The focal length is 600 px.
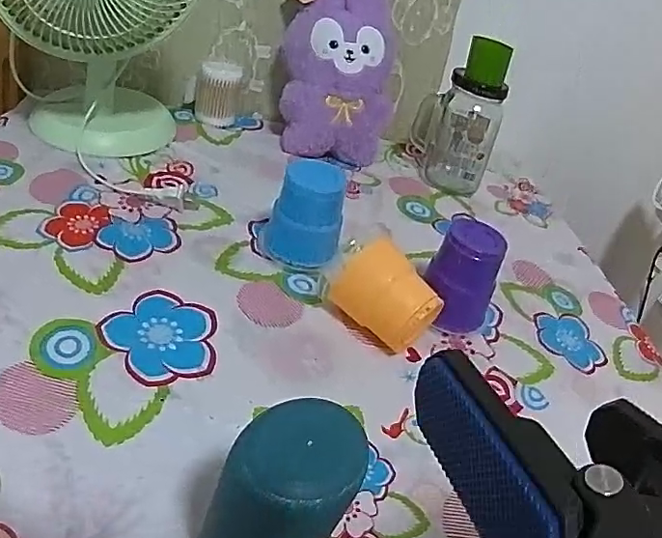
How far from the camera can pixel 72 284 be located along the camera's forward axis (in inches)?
16.61

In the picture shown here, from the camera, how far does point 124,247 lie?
1.562ft

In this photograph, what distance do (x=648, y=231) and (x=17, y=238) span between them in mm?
1055

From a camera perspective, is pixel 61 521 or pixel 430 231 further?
pixel 430 231

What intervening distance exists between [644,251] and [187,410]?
991 mm

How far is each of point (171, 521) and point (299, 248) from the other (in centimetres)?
26.3

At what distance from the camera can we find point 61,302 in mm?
402

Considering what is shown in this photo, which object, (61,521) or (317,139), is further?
(317,139)

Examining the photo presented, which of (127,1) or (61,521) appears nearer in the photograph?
(61,521)

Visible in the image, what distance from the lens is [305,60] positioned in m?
0.67

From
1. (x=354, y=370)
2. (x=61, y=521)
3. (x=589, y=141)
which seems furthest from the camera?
(x=589, y=141)

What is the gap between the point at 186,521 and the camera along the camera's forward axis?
30.0 cm

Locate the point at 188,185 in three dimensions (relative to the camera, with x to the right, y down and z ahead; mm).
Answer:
(-144, -84, 586)

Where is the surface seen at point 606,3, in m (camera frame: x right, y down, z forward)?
(0.443, -0.365, 0.768)

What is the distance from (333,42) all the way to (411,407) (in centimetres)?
43.6

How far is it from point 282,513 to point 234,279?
0.942 feet

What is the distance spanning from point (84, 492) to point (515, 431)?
0.27m

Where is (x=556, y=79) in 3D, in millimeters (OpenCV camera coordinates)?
(355, -263, 825)

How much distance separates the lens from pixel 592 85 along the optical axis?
840 mm

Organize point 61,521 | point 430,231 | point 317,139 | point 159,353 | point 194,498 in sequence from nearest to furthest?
point 61,521 < point 194,498 < point 159,353 < point 430,231 < point 317,139

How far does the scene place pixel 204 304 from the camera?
0.45m

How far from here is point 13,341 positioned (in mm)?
358

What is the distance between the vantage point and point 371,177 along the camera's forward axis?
70.8 centimetres
